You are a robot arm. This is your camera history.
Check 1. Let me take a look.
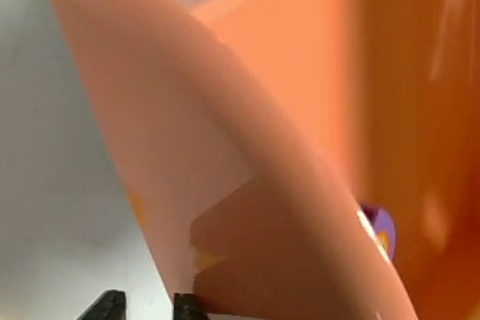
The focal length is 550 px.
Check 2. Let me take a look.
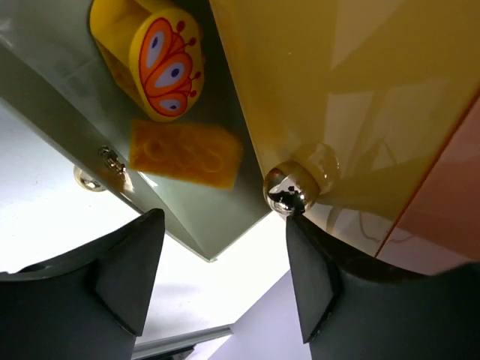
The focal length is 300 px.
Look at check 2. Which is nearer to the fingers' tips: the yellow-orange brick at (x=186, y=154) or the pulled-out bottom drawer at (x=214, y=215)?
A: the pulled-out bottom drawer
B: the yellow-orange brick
B
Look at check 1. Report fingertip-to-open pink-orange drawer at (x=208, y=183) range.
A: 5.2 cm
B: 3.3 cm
A
